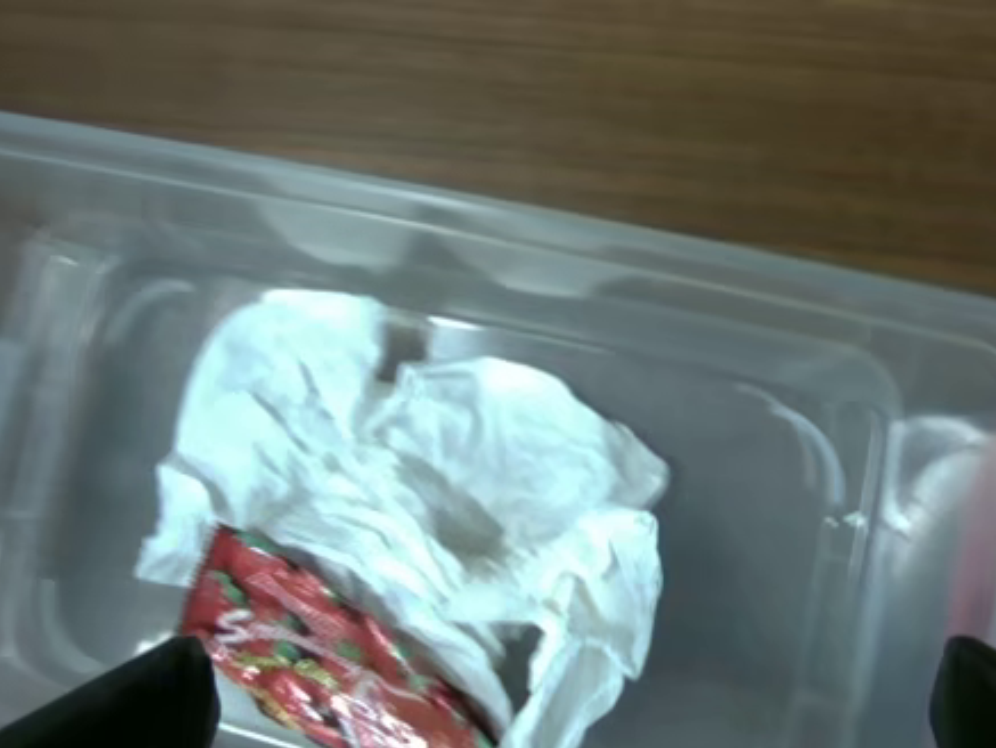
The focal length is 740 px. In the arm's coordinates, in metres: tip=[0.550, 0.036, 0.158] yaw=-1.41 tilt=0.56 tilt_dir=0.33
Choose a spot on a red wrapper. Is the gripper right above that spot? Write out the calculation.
Red wrapper: at (338, 680)
Where the gripper would land: (617, 572)
Error right in the picture ≈ -0.093 m
Error up in the picture ≈ -0.040 m
Picture right, in the arm's axes = (cos(yaw), sin(yaw)) = (cos(-1.41), sin(-1.41)) = (0.160, -0.987)
Picture up, in the arm's axes = (-sin(yaw), cos(yaw)) = (0.987, 0.160)
Move = error right · picture right + error up · picture up = -0.093 · (0.160, -0.987) + (-0.040) · (0.987, 0.160) = (-0.054, 0.085) m
Target = tip + move = (0.550, 0.036) + (-0.054, 0.085) = (0.496, 0.121) m
Length of the move = √((-0.054)² + 0.085²) = 0.101 m
Lined up (within 0.02 m)? 0.101 ≥ 0.02, so no
